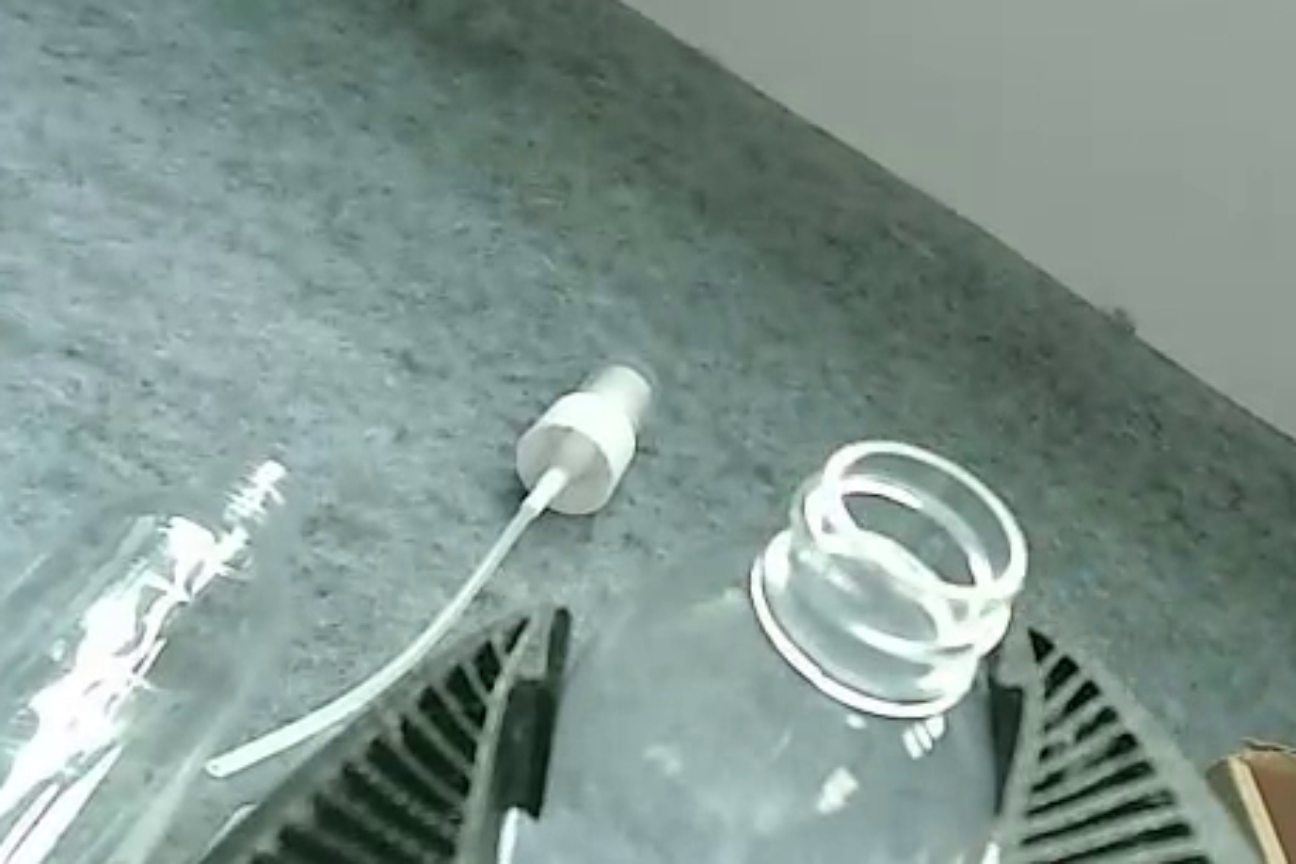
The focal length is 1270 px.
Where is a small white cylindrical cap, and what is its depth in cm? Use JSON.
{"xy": [588, 430], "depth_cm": 27.5}
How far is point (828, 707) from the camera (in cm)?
11.1
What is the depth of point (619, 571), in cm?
27.8
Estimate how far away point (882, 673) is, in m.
0.111
